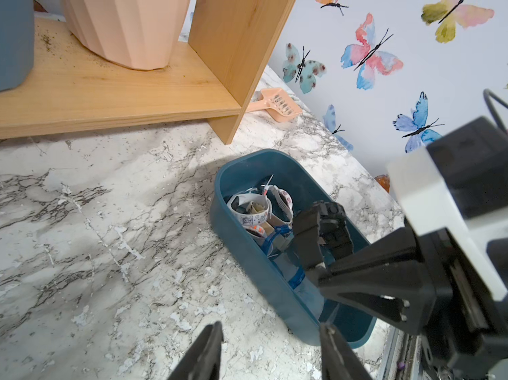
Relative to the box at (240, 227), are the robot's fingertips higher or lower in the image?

lower

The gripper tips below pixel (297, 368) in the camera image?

no

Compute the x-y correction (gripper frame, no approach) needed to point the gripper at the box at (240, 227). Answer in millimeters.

29 millimeters left / 37 millimeters down

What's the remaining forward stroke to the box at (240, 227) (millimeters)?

around 137 millimeters

